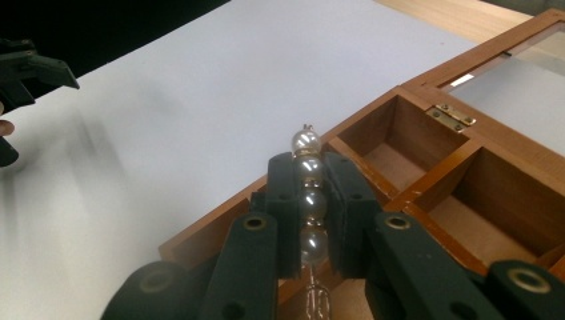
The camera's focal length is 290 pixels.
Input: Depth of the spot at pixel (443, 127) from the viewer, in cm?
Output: around 18.2 cm
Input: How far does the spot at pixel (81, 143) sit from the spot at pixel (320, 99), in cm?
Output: around 27.1 cm
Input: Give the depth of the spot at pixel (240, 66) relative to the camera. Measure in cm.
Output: around 34.7 cm
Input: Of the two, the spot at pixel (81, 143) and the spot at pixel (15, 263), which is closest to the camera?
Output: the spot at pixel (15, 263)
